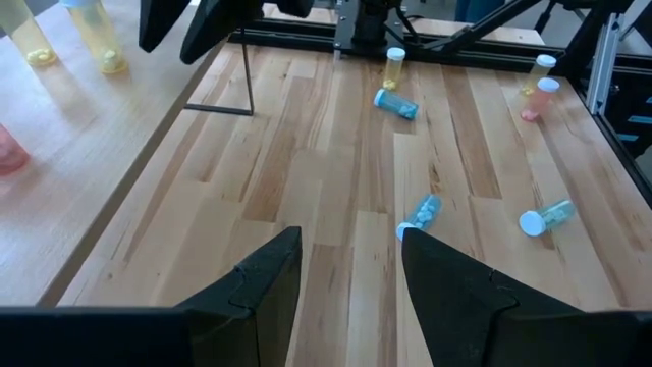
Is the target, the white cap at 533,223, left or right of where the fingers are? Reply in plain English. Relative to my fingers, the white cap at 533,223 is on my right.
which way in the cam pic up or down so the jaws face the yellow bottle at 18,24
Reply in plain English. In the wrist camera frame, the gripper points at the yellow bottle at 18,24 by going up.
Is the yellow bottle at 18,24 further left than the gripper is? Yes.
Given the gripper's current pointing direction, how far ahead of the fingertips is the yellow bottle at 18,24? Reply in plain English. Depth-wise, along the approach, the yellow bottle at 18,24 lies in front of the fingers by 197 millimetres.
Distance of the white cap at 533,223 from the lens? Reply in plain English. Seen from the camera, the white cap at 533,223 lies at a depth of 358 millimetres.
